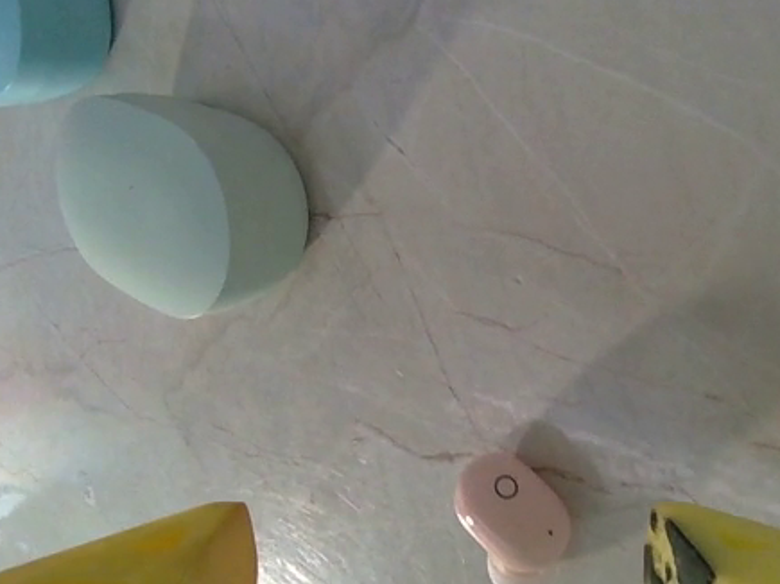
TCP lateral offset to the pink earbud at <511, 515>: Right: 11 millimetres
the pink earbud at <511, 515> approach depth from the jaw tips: 20 millimetres
